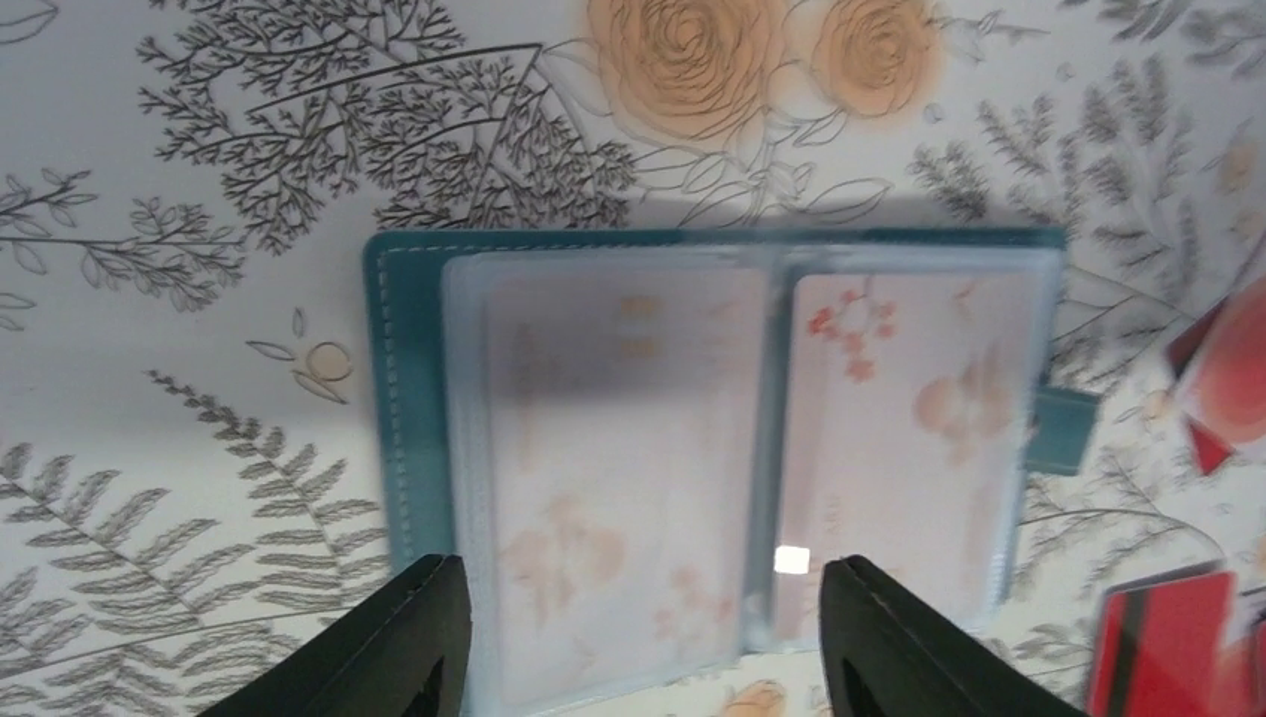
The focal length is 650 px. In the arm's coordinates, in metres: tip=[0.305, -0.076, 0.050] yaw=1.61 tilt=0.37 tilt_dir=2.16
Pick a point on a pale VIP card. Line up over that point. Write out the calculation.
Pale VIP card: pixel (621, 347)
Where the gripper would land: (582, 474)
Gap right in the image ≈ 0.010 m
Gap up in the image ≈ 0.026 m
Image right, in the arm's axes = (cos(yaw), sin(yaw)) = (cos(1.61), sin(1.61)) = (-0.039, 0.999)
Image up, in the arm's axes = (-sin(yaw), cos(yaw)) = (-0.999, -0.039)
Move = gap right × image right + gap up × image up = 0.010 × (-0.039, 0.999) + 0.026 × (-0.999, -0.039) = (-0.026, 0.009) m
New position = tip + move = (0.305, -0.076) + (-0.026, 0.009) = (0.279, -0.067) m
Distance to move = √((-0.026)² + 0.009²) = 0.028 m
Already lined up (within 0.02 m)? 0.028 ≥ 0.02, so no
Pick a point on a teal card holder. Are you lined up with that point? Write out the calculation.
Teal card holder: pixel (406, 254)
Where the gripper would land: (582, 474)
Gap right in the image ≈ -0.030 m
Gap up in the image ≈ 0.047 m
Image right, in the arm's axes = (cos(yaw), sin(yaw)) = (cos(1.61), sin(1.61)) = (-0.039, 0.999)
Image up, in the arm's axes = (-sin(yaw), cos(yaw)) = (-0.999, -0.039)
Move = gap right × image right + gap up × image up = -0.030 × (-0.039, 0.999) + 0.047 × (-0.999, -0.039) = (-0.046, -0.032) m
New position = tip + move = (0.305, -0.076) + (-0.046, -0.032) = (0.259, -0.108) m
Distance to move = √((-0.046)² + (-0.032)²) = 0.056 m
Lined up (within 0.02 m)? 0.056 ≥ 0.02, so no
